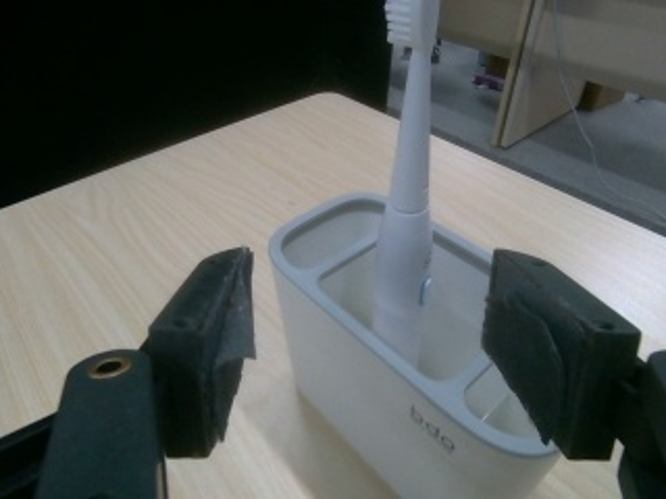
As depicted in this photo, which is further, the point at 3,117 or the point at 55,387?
the point at 3,117

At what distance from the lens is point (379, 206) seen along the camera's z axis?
0.805ft

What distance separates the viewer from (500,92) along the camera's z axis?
6.943 ft

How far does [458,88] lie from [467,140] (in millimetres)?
498

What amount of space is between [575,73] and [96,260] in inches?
61.47

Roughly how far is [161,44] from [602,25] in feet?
4.315

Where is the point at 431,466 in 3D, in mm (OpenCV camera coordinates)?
(40, 88, 181)

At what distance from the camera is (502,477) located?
152mm

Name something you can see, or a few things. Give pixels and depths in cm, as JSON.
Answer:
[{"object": "white plastic toothbrush", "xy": [406, 208], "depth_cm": 17.1}]

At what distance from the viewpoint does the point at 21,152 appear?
517 millimetres

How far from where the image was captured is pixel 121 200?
441 millimetres

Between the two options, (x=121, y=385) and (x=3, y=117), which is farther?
(x=3, y=117)

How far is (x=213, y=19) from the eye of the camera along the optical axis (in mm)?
632

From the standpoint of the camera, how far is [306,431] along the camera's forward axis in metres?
0.263

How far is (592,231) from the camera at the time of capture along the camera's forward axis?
0.395 metres

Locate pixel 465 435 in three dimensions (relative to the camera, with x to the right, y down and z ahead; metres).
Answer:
(0.044, 0.062, 0.149)

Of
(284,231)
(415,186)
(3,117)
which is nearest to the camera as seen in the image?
(415,186)

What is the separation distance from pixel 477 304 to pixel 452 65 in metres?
2.447
